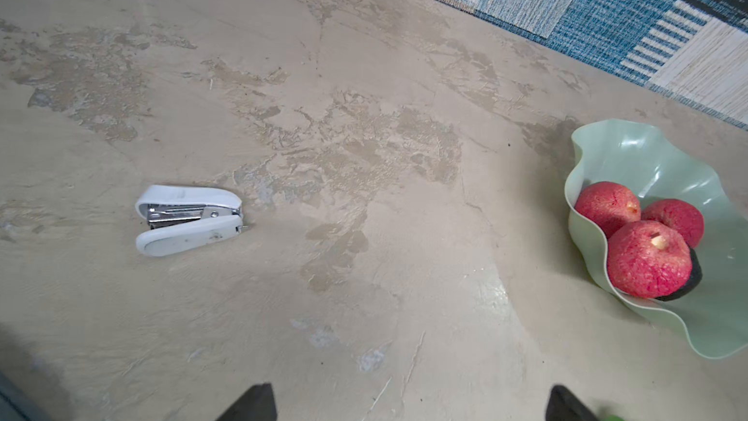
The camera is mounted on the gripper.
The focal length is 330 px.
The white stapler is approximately 3.8 cm in width.
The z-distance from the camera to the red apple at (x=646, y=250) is 24.5 cm.
